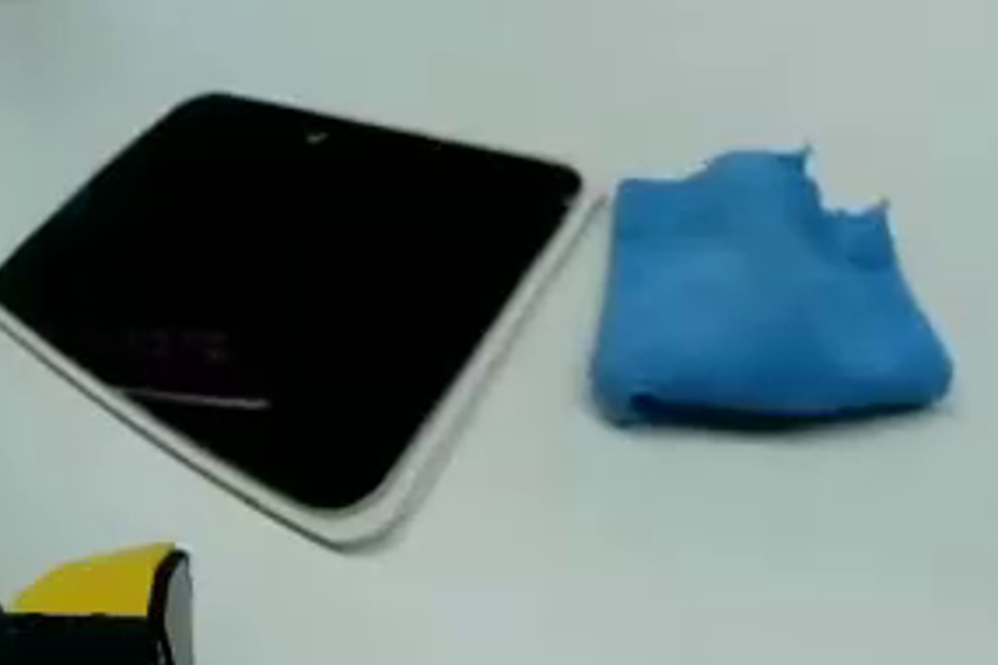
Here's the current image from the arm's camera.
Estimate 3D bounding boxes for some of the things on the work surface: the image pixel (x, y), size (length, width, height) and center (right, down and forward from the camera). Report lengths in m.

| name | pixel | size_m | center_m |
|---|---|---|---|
| blue cloth | [737, 292] | [0.099, 0.093, 0.025] | [0.080, -0.012, 0.214] |

